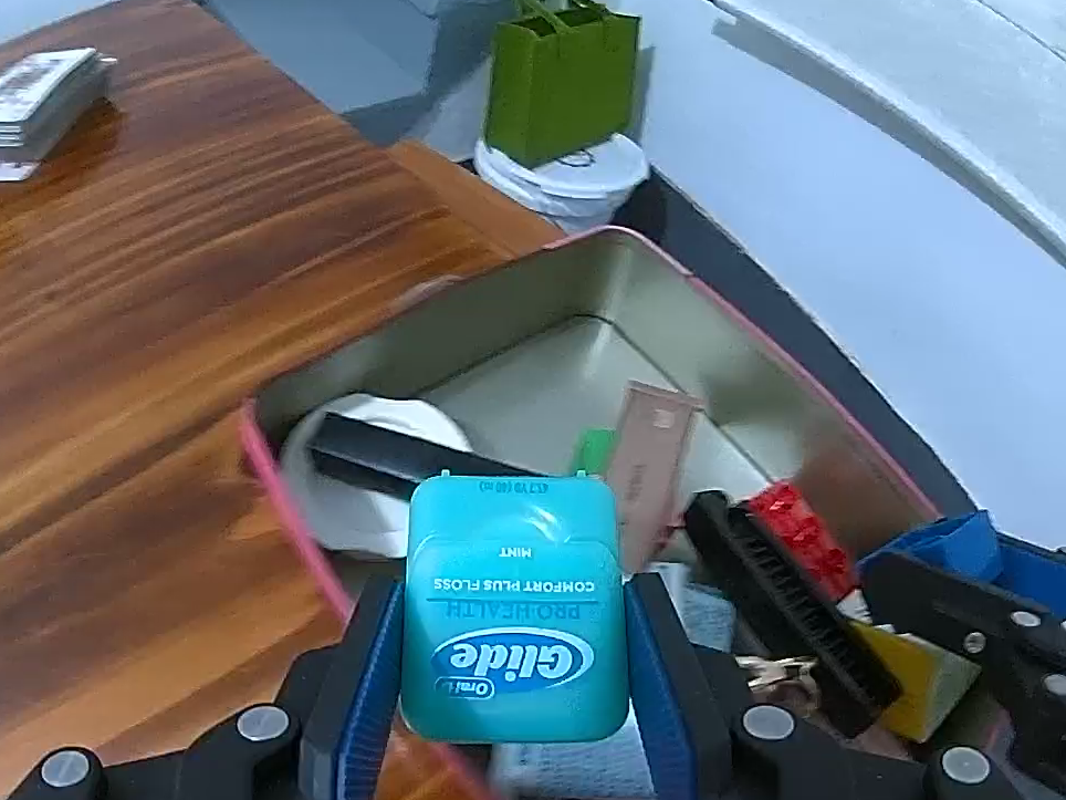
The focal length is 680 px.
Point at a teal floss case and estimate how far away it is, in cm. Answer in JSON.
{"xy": [516, 611], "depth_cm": 11.0}
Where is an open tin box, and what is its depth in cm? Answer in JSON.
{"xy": [630, 279], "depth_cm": 28.9}
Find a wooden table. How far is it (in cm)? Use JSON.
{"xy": [0, 367], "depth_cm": 25.9}
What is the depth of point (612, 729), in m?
0.108
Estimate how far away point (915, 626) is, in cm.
13.9
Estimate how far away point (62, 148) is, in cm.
36.4
